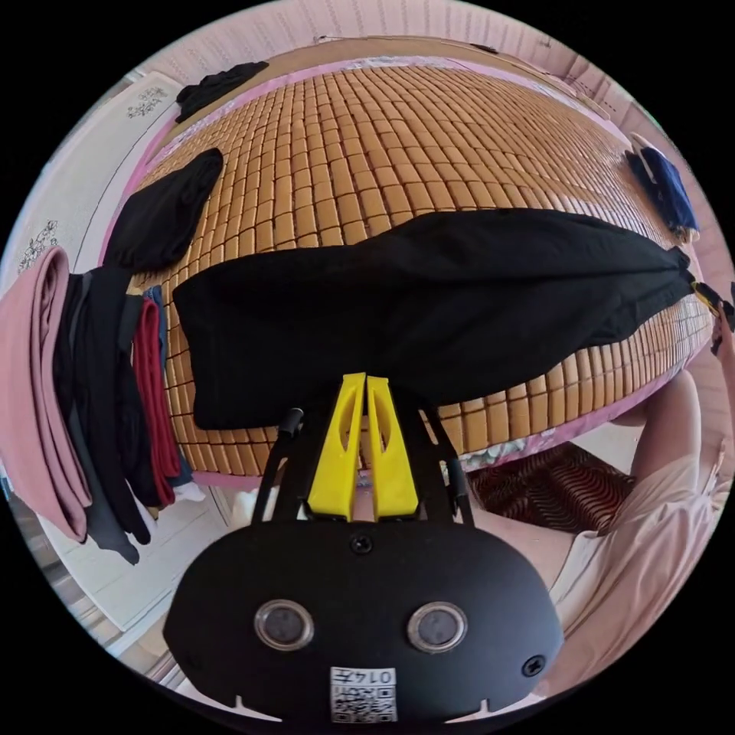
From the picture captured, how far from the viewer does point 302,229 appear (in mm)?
222

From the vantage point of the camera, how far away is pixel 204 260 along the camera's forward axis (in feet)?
0.796

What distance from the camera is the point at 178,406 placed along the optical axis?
263 millimetres

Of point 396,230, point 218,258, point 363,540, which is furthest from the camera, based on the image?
point 218,258

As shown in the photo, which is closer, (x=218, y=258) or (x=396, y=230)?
(x=396, y=230)

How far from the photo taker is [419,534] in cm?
4.8

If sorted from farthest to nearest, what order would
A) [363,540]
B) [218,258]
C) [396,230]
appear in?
[218,258] > [396,230] > [363,540]

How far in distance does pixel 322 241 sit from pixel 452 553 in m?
0.281

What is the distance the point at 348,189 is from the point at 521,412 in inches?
13.45

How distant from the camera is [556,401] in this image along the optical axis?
0.655 ft

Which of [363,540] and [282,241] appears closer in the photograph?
[363,540]

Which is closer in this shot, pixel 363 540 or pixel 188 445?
pixel 363 540

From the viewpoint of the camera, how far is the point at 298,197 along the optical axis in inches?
8.77

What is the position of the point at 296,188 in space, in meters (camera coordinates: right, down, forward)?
(-0.102, -0.263, 0.224)

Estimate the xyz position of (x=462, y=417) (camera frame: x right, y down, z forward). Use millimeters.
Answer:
(97, 43, 211)

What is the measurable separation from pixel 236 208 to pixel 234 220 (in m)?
0.027

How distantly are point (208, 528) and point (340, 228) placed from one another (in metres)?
1.577

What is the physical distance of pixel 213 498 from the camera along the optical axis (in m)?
1.005

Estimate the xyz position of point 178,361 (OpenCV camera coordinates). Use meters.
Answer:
(-0.298, -0.022, 0.258)

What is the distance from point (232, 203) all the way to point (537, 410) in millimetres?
525

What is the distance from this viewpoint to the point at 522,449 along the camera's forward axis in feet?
0.765

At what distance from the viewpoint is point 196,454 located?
0.263 meters

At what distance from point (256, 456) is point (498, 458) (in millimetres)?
313
